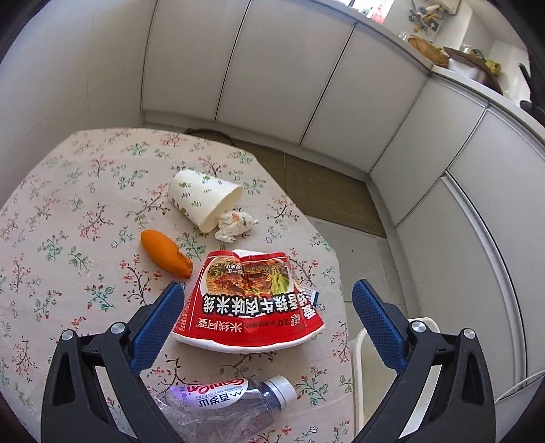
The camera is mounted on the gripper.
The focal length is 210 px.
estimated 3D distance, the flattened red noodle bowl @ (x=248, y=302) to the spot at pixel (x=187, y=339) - 6.1 cm
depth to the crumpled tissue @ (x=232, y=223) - 25.0 cm
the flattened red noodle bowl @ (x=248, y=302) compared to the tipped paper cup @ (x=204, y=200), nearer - the flattened red noodle bowl
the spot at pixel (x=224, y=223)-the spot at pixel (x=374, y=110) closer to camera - the spot at pixel (x=224, y=223)
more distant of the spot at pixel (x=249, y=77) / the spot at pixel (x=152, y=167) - the spot at pixel (x=249, y=77)
